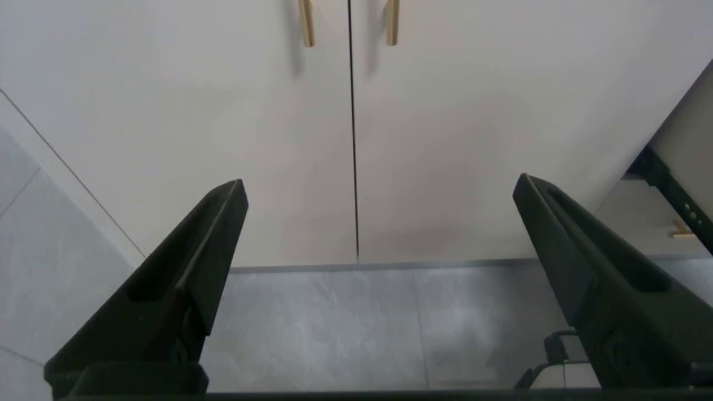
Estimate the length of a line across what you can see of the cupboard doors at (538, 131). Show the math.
True size: about 39.0 cm
Endpoints: (355, 131), (653, 131)
Apparent size = 653 - 355 = 298 px
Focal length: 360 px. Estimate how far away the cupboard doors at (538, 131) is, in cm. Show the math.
Distance from the camera = focal length * true size / apparent size = 360 * 39.0 / 298 = 47.1 cm
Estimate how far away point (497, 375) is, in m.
0.642
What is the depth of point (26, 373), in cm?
46.1
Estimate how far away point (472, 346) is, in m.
0.675
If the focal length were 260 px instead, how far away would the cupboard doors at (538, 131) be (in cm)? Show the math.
Distance from the camera = focal length * true size / apparent size = 260 * 39.0 / 298 = 34.0 cm
